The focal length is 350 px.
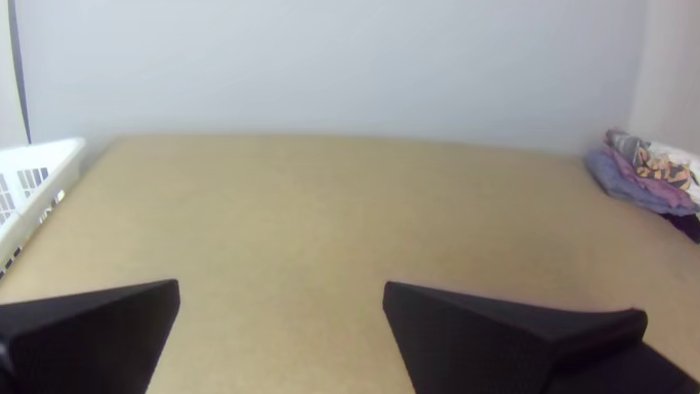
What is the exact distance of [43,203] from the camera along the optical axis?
0.30m

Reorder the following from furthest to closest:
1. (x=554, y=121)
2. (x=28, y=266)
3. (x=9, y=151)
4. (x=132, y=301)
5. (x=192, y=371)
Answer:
1. (x=554, y=121)
2. (x=9, y=151)
3. (x=28, y=266)
4. (x=192, y=371)
5. (x=132, y=301)

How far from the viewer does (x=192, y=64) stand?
0.67 metres

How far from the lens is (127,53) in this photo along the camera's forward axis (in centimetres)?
62.1

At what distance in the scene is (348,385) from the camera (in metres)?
0.21

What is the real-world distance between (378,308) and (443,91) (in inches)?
25.21

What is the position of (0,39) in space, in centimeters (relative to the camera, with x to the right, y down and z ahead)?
(-86.7, -42.8, 49.8)

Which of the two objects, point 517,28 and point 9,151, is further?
point 517,28

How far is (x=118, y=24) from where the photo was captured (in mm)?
582

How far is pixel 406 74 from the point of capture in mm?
754

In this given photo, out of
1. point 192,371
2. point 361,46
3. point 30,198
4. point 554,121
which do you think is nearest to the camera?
point 192,371

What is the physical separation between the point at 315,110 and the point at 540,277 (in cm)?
58.4

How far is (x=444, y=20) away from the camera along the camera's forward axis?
0.70 metres

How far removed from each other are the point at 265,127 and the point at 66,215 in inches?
20.06

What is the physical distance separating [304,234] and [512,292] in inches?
8.46

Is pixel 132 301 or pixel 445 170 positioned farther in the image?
pixel 445 170

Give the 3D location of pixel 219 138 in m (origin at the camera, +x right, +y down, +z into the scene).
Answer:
(-0.206, -0.096, 0.532)

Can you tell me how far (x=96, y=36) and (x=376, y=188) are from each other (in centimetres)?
69.8

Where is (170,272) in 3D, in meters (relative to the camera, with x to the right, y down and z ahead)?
(-0.152, 0.066, 0.271)

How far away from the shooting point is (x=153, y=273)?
0.867 feet

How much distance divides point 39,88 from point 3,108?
165mm

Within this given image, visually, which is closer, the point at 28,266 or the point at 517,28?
the point at 28,266

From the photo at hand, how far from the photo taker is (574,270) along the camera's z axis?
34.8 cm
